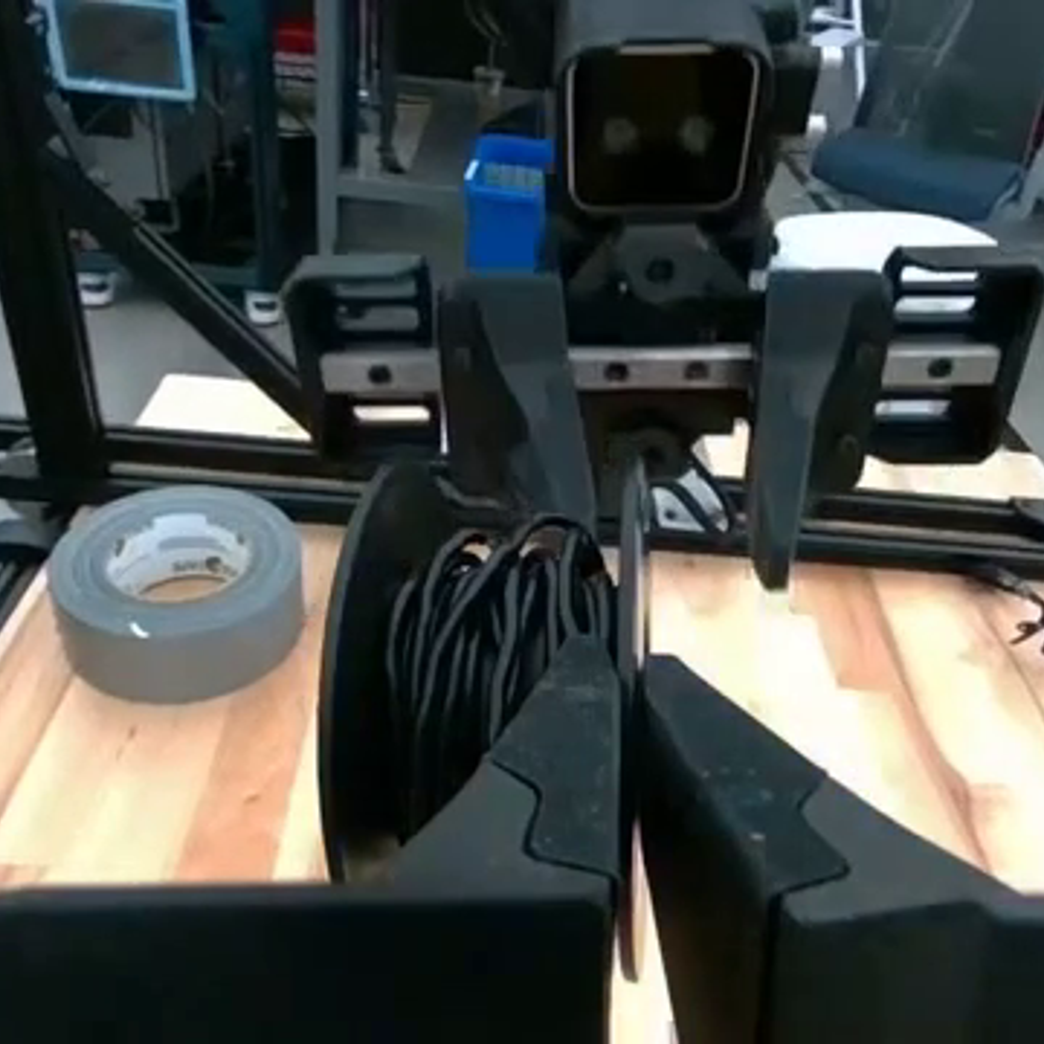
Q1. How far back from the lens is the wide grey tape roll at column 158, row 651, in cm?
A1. 47.7 centimetres

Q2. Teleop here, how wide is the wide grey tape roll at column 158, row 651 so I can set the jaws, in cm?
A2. 12.5 centimetres

